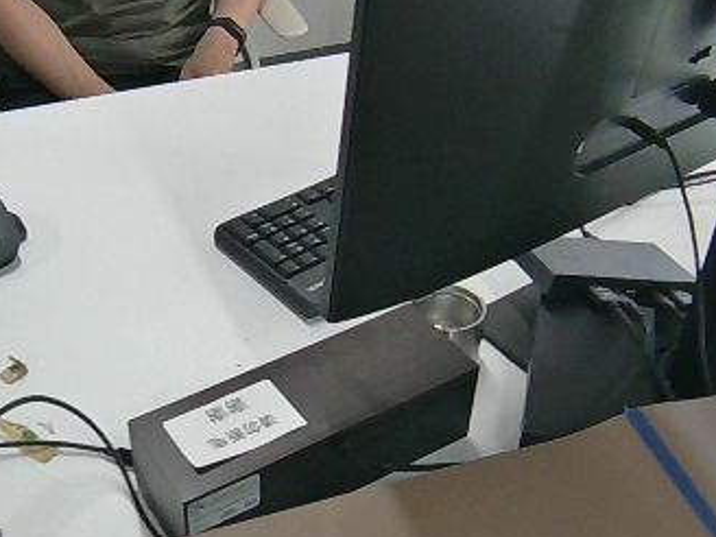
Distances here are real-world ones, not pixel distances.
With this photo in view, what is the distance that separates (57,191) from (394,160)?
508 mm

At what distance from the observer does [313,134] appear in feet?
3.449

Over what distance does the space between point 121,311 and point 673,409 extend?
1.431 feet

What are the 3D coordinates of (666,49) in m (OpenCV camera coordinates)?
(0.184, -0.131, 0.643)

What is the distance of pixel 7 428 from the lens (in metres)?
0.708

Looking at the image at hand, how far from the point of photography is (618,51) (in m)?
0.612

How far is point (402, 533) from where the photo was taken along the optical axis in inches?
20.93

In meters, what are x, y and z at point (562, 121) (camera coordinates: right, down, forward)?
(0.119, -0.086, 0.620)

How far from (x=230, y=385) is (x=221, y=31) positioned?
97.0 centimetres

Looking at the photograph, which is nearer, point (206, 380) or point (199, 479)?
point (199, 479)

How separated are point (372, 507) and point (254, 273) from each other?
355mm

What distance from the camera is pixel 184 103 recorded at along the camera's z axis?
109.8 centimetres

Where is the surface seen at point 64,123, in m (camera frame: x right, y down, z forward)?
(-0.311, -0.155, 1.057)

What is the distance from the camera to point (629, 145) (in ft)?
2.255

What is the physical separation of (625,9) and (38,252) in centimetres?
53.2

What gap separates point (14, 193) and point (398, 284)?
491 mm

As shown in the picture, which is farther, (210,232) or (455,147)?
(210,232)

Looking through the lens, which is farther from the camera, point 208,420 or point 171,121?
point 171,121

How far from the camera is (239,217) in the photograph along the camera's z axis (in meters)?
0.905

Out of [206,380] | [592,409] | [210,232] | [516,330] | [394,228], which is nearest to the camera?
[394,228]

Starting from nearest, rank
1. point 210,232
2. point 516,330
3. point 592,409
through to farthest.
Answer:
1. point 592,409
2. point 516,330
3. point 210,232

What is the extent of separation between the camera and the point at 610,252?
2.712 feet

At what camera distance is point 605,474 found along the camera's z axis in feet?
1.875
